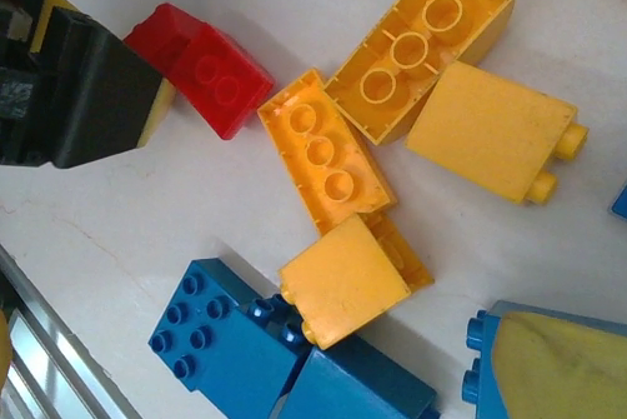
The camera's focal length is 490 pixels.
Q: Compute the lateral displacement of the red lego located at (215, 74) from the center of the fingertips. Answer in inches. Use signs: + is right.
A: -0.6
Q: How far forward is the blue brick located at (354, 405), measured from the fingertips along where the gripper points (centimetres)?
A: 3.9
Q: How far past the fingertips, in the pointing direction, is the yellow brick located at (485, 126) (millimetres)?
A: 67
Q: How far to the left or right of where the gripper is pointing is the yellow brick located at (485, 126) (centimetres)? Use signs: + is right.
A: 7.0
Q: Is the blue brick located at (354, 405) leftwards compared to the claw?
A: No.
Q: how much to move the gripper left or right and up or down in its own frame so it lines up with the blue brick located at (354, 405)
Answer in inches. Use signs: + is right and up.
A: [1.3, -2.9]
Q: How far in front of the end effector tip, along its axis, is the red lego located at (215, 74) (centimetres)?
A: 14.3
